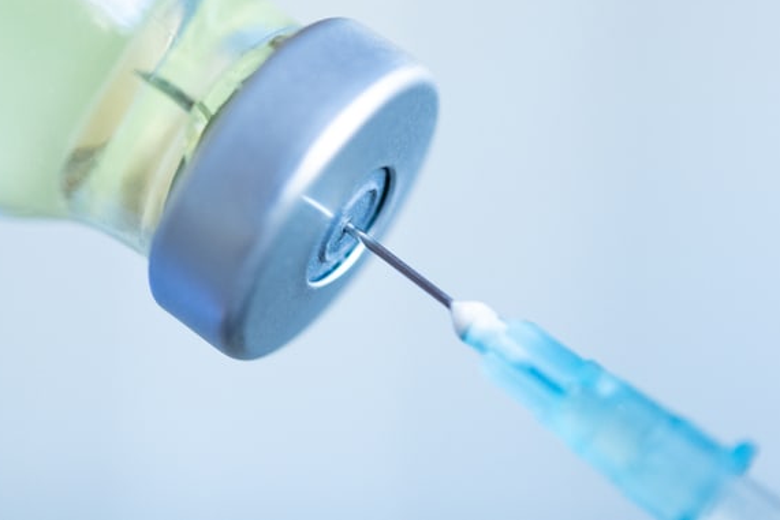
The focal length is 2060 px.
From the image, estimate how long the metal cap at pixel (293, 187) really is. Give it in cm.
1.9 cm
